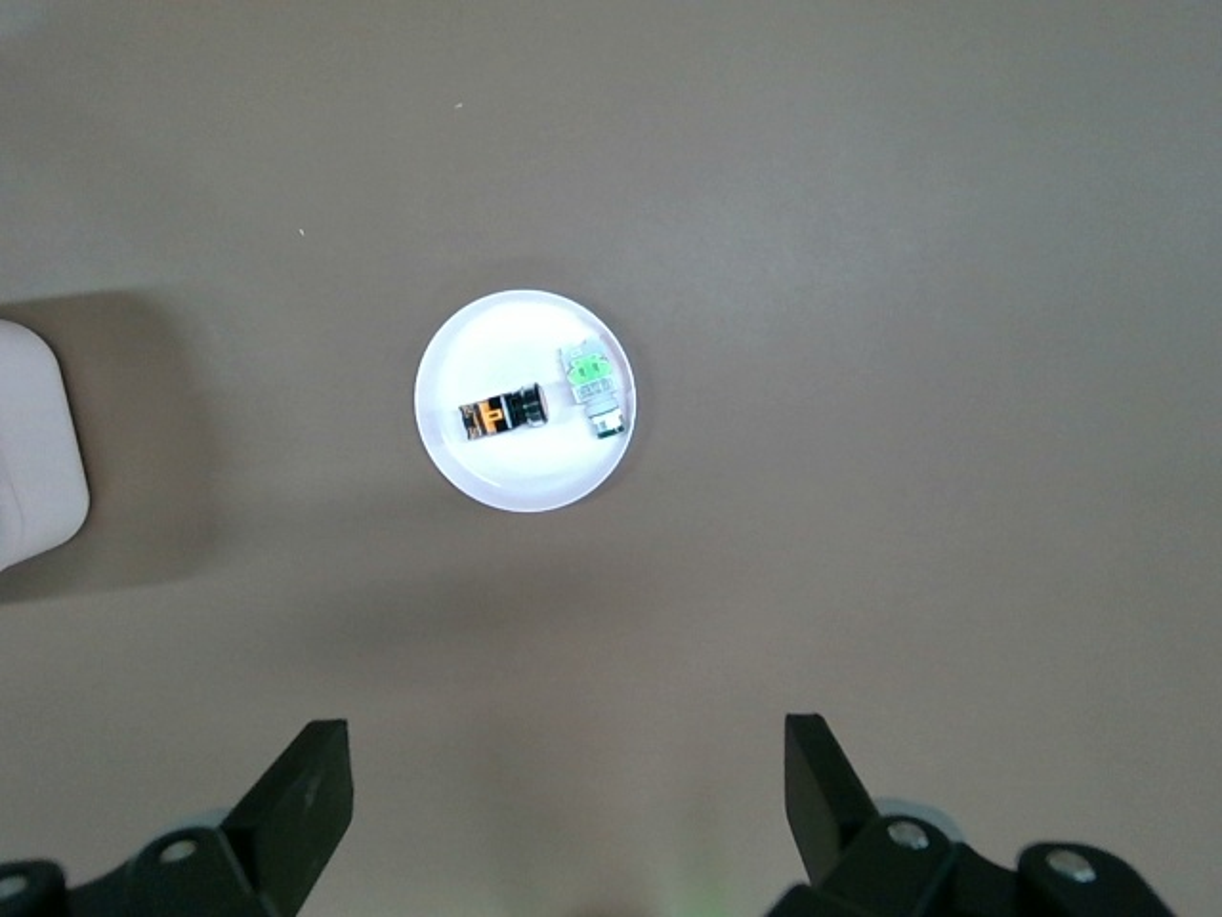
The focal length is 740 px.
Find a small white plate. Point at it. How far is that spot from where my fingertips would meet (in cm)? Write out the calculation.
Where the fingertips would meet: at (566, 730), depth ≈ 16.4 cm
Small white plate: at (499, 344), depth ≈ 62.0 cm
Forward = object depth - fingertip depth = 62.0 - 16.4 = 45.6 cm
Right of the fingertips ≈ -8.6 cm
Down from the fingertips ≈ -15.8 cm
Total distance = sqrt(forward^2 + right^2 + down^2) = sqrt(45.6^2 + (-8.6)^2 + (-15.8)^2) = 49.0 cm
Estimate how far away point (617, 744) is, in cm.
67.1
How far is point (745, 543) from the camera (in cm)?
64.3
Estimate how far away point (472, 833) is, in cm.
68.5
